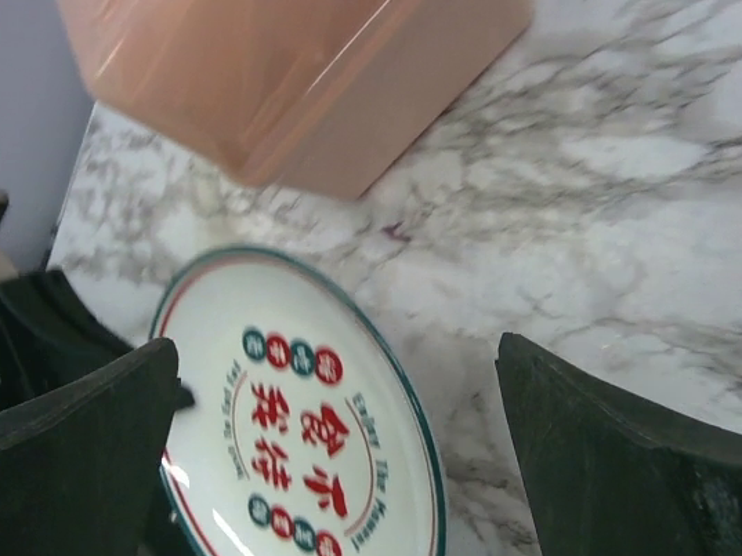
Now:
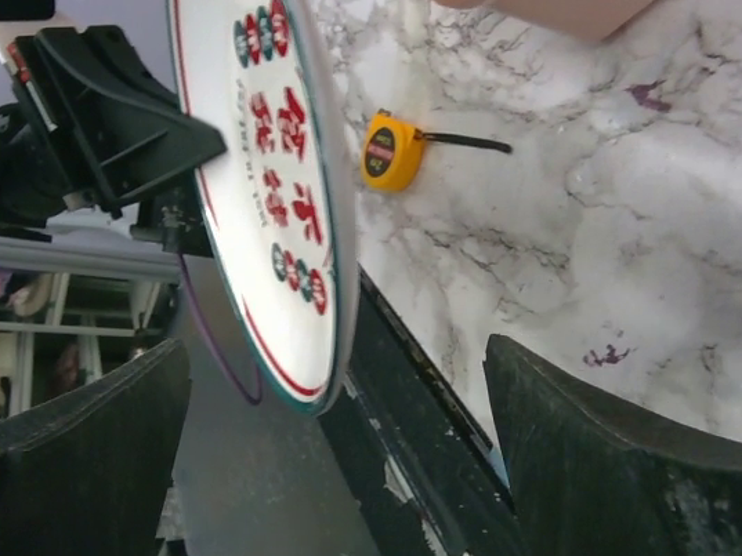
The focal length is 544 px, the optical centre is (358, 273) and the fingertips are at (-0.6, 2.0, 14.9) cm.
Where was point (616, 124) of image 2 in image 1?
[380, 254]
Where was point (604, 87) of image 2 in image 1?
[365, 230]
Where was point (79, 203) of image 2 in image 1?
out of view
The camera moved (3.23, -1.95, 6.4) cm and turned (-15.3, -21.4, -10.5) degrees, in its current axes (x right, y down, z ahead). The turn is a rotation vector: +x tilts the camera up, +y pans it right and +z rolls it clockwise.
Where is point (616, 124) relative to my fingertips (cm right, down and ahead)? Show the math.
Same point in image 1: (380, 254)
Lens distortion: small
Corrected for the turn = (380, 254) rotated by (15.3, 21.4, 10.5) degrees = (622, 119)
Shift in x = 622 - 616 = 6 px, too small to triangulate
Depth ≈ 28.5 cm
Right of the camera ≈ 13.7 cm
Down from the camera ≈ -7.9 cm
Offset = (right, down, depth) - fingertips = (13.7, -7.9, 28.5) - (-0.6, 2.0, 14.9) = (14.3, -9.9, 13.6) cm
Between the fingers? no
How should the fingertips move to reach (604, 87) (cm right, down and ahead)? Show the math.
Same point in image 1: (365, 230)
Lens distortion: small
Corrected for the turn = (365, 230) rotated by (15.3, 21.4, 10.5) degrees = (611, 89)
Shift in x = 611 - 604 = 7 px, too small to triangulate
Depth ≈ 29.4 cm
Right of the camera ≈ 13.4 cm
Down from the camera ≈ -10.2 cm
Offset = (right, down, depth) - fingertips = (13.4, -10.2, 29.4) - (-0.6, 2.0, 14.9) = (14.0, -12.2, 14.5) cm
Between the fingers? no
